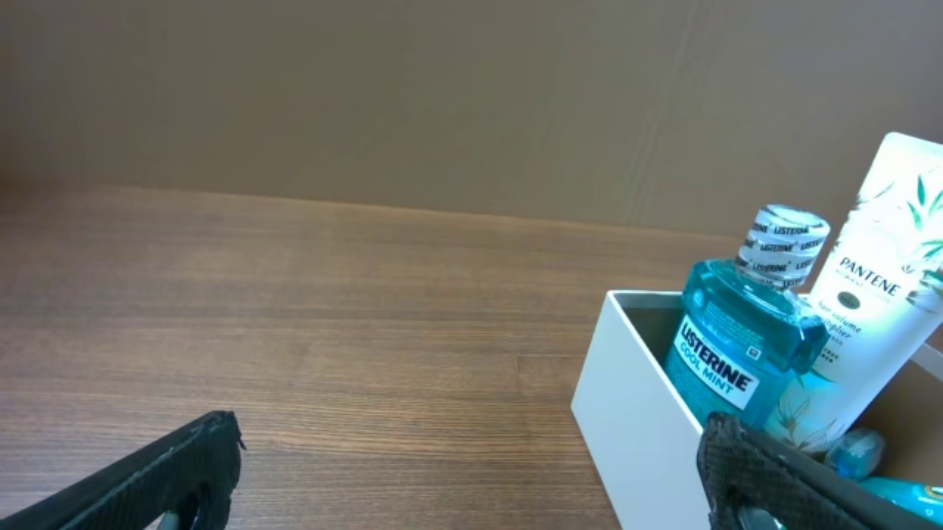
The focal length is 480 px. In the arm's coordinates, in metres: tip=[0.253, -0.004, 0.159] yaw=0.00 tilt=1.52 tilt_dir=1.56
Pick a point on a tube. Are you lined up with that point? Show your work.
Tube: pixel (884, 280)
Going straight down, the gripper lands: below the picture
Gap right in the picture ≈ 0.219 m
Gap up in the picture ≈ 0.145 m
Picture right, in the arm's axes = (cos(yaw), sin(yaw)) = (cos(0.00), sin(0.00)) = (1.000, 0.000)
Picture up, in the arm's axes = (-sin(yaw), cos(yaw)) = (0.000, 1.000)
Move = gap right × picture right + gap up × picture up = 0.219 × (1.000, 0.000) + 0.145 × (0.000, 1.000) = (0.219, 0.145) m
New position = tip + move = (0.253, -0.004) + (0.219, 0.145) = (0.472, 0.141) m
Length of the move = √(0.219² + 0.145²) = 0.263 m
Lined up (within 0.02 m)? 0.263 ≥ 0.02, so no
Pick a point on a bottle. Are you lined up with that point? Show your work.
Bottle: pixel (737, 354)
Going straight down, the gripper lands: below the picture
Gap right in the picture ≈ 0.148 m
Gap up in the picture ≈ 0.127 m
Picture right, in the arm's axes = (cos(yaw), sin(yaw)) = (cos(0.00), sin(0.00)) = (1.000, 0.000)
Picture up, in the arm's axes = (-sin(yaw), cos(yaw)) = (0.000, 1.000)
Move = gap right × picture right + gap up × picture up = 0.148 × (1.000, 0.000) + 0.127 × (0.000, 1.000) = (0.148, 0.127) m
New position = tip + move = (0.253, -0.004) + (0.148, 0.127) = (0.401, 0.123) m
Length of the move = √(0.148² + 0.127²) = 0.195 m
Lined up (within 0.02 m)? 0.195 ≥ 0.02, so no
